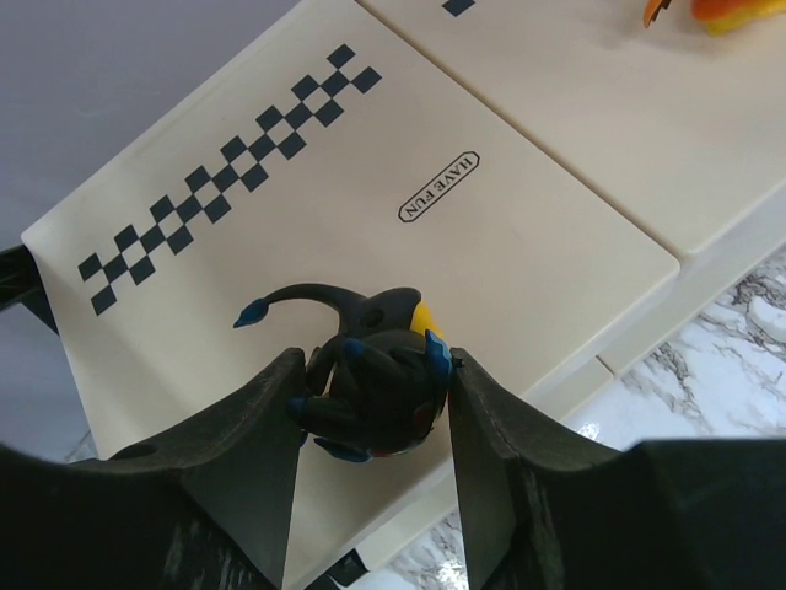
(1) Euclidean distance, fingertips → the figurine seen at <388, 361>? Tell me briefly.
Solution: The figurine seen at <388, 361> sits 0.021 meters from the gripper's fingertips.
